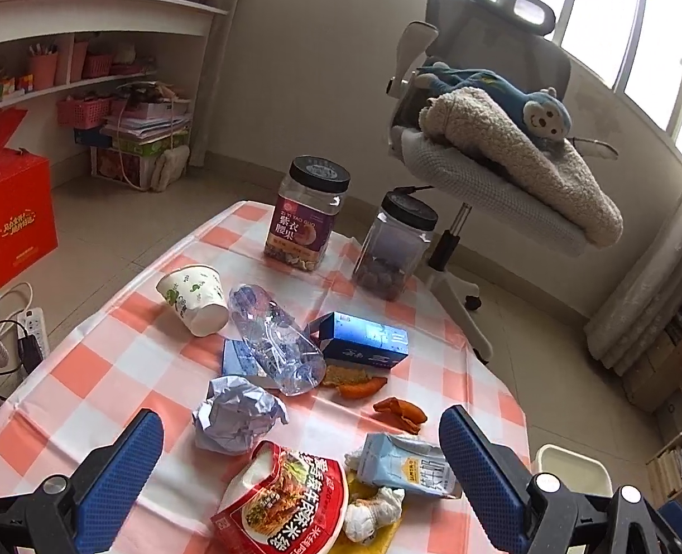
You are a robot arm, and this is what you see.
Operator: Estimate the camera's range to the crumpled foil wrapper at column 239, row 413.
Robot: That's 0.263m.
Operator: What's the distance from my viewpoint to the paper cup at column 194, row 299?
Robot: The depth is 0.376m.
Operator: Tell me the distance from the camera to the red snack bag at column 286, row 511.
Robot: That's 0.214m.
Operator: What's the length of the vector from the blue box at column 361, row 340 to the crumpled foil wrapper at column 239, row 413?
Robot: The distance is about 0.185m.
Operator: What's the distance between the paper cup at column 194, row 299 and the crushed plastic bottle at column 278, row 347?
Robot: roughly 0.123m
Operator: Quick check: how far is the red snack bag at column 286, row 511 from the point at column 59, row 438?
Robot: I'd say 0.232m.
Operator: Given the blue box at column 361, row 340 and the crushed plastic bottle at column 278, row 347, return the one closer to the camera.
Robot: the crushed plastic bottle
